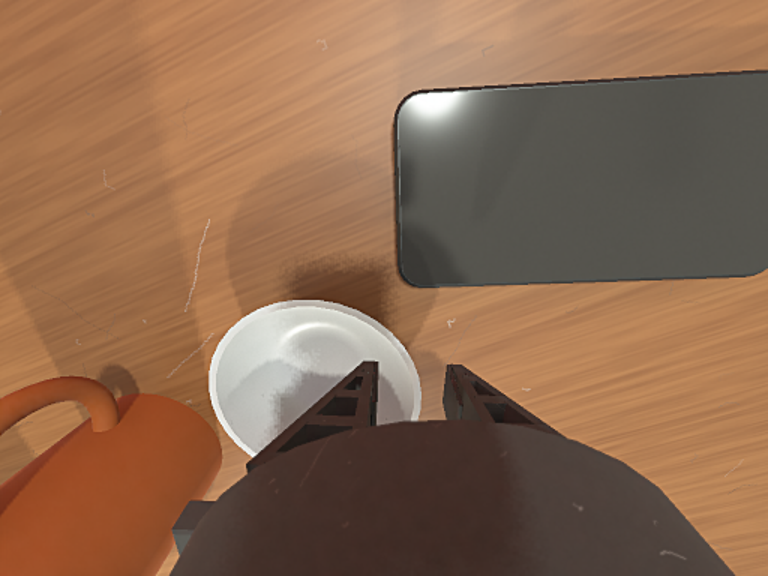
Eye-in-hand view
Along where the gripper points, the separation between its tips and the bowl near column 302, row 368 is 1.4 inches.
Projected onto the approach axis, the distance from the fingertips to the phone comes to 1.3 inches.
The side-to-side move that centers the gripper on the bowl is 2.0 inches to the left.
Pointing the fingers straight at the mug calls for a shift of 4.8 inches to the left and 1.7 inches down.
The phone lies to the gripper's right.
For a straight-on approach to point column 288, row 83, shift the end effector 1.9 inches to the left and 4.1 inches up.
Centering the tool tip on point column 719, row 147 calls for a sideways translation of 4.5 inches to the right.
